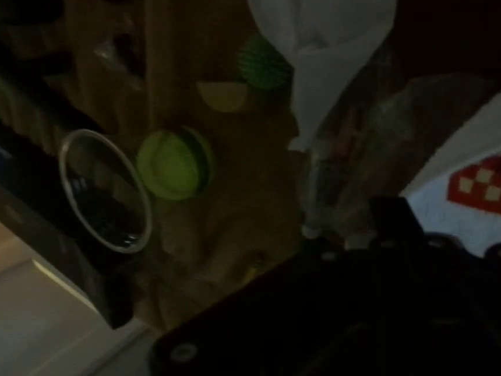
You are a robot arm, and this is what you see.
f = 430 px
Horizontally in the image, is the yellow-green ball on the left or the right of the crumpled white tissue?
left
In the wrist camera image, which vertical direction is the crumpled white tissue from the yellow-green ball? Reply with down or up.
up
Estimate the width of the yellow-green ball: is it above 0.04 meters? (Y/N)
Y
